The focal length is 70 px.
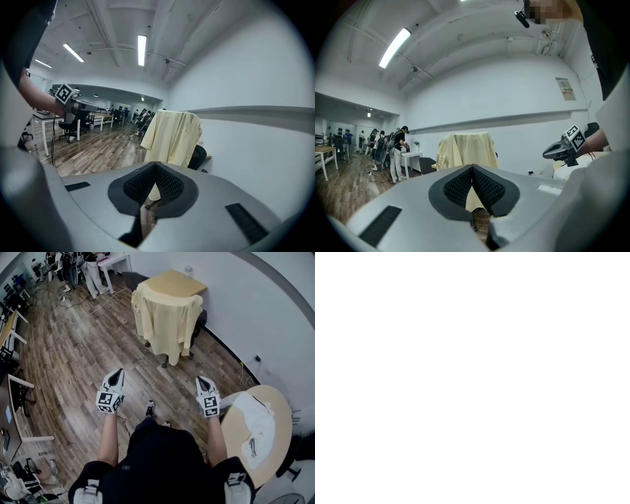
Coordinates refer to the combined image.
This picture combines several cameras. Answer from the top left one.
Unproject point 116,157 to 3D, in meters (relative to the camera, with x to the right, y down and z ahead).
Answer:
(-1.046, 0.810, 1.643)

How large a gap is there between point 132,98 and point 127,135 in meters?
2.810

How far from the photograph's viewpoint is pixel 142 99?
16.639ft

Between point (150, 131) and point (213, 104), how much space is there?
1112mm

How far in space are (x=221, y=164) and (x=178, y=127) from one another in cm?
102.5

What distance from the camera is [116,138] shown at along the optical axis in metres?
2.963

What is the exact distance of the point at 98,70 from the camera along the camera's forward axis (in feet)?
8.939

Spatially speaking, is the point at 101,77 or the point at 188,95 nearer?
the point at 188,95

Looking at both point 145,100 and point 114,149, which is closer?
point 114,149

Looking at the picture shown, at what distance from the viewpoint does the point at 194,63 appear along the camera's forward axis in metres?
1.572

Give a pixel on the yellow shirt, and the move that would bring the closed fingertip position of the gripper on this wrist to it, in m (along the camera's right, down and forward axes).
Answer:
(172, 137), offset (0.092, 0.012, 0.307)

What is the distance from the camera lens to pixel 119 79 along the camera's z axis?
3.142m

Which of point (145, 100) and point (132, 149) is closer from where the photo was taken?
point (132, 149)

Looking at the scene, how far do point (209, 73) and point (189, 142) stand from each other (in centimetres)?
152.9

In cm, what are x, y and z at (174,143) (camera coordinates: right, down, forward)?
(9.3, 10.1, 40.9)

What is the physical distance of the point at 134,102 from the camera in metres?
5.008

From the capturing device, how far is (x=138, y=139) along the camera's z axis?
3.579 metres

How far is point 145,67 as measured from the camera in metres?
2.904
